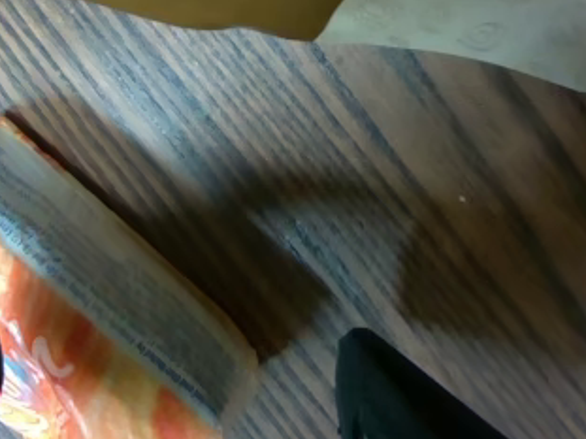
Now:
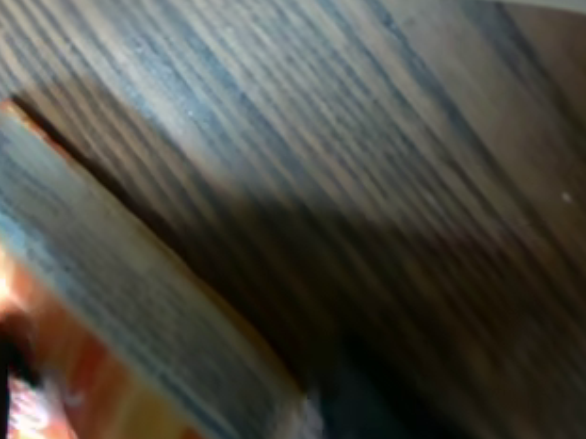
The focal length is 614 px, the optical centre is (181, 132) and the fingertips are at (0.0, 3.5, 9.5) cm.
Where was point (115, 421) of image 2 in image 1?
[100, 386]
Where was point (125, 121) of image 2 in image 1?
[107, 137]
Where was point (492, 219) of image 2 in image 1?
[407, 217]
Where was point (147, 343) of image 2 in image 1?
[126, 319]
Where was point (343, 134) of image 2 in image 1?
[289, 149]
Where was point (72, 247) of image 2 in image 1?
[61, 242]
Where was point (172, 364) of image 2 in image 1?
[148, 336]
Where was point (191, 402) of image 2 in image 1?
[164, 365]
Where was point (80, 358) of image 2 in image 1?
[68, 335]
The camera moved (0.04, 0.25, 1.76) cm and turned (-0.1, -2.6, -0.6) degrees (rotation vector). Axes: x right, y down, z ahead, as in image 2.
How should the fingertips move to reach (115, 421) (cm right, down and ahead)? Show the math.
In image 1: (100, 386)
Lens distortion: small
With the camera's turn undone = (100, 386) rotated by (0.1, 2.6, 0.6) degrees = (126, 383)
Parallax in y = 383 - 421 = -38 px
Pixels from centre = 383 - 132 = 251 px
Depth = (focal length × move down - pixels from centre × move ahead) / parallax = (614 × 0.25 - 251 × 1.76) / (-38) = (153.5 - 441.76) / (-38) = -288.26 / (-38) = 7.6 cm
Right of the camera = (x - centre x) × depth / focal length = (115 - 181) × 7.6 / 614 = -0.8 cm
Down from the camera = (y - centre y) × depth / focal length = (421 - 132) × 7.6 / 614 = 3.6 cm
From the fingertips = (right, down, depth) - fingertips = (-0.8, 3.6, 7.6) - (0.0, 3.5, 9.5) = (-0.8, 0.1, -1.9) cm
Between the fingers? yes
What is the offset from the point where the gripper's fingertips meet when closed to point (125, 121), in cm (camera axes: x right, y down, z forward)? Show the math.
In image 1: (107, 137)
Lens distortion: small
With the camera's turn undone = (107, 137) rotated by (0.1, 2.6, 0.6) degrees = (135, 135)
Parallax in y = 135 - 121 = 14 px
Pixels from centre = 135 - 132 = 3 px
Depth = (focal length × move down - pixels from centre × move ahead) / parallax = (614 × 0.25 - 3 × 1.76) / 14 = (153.5 - 5.28) / 14 = 148.22 / 14 = 10.6 cm
Right of the camera = (x - centre x) × depth / focal length = (125 - 181) × 10.6 / 614 = -1.0 cm
Down from the camera = (y - centre y) × depth / focal length = (121 - 132) × 10.6 / 614 = -0.2 cm
From the fingertips = (right, down, depth) - fingertips = (-1.0, -0.2, 10.6) - (0.0, 3.5, 9.5) = (-1.0, -3.7, 1.1) cm
Between the fingers? no
